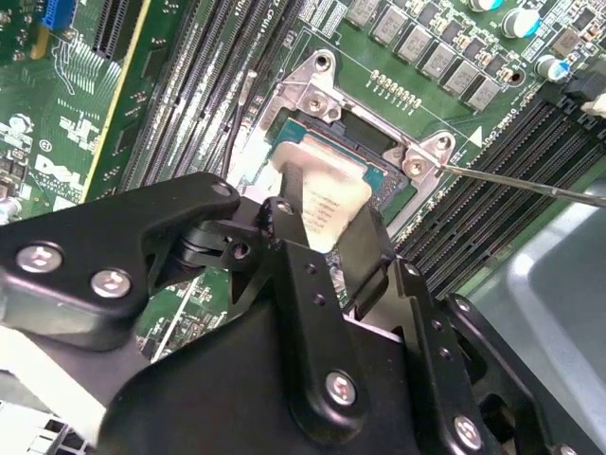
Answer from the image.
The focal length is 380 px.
The cpu at (327, 191) or pixel (339, 380), farther from camera?
=> the cpu at (327, 191)
Pixel (104, 356) or pixel (59, 33), farther from camera?
=> pixel (59, 33)
Pixel (543, 290) or pixel (119, 123), farther from camera?
=> pixel (543, 290)
Pixel (430, 193) or pixel (251, 351), farther from camera?
=> pixel (430, 193)
Straight-line distance, the cpu at (327, 191) to pixel (430, 193) (mm)?
=> 46 mm
Now find how far pixel (339, 380) is from pixel (543, 290). Answer in mm.
=> 134 mm
Measure pixel (119, 123) to pixel (251, 351), straight line. Answer in mm.
=> 96 mm
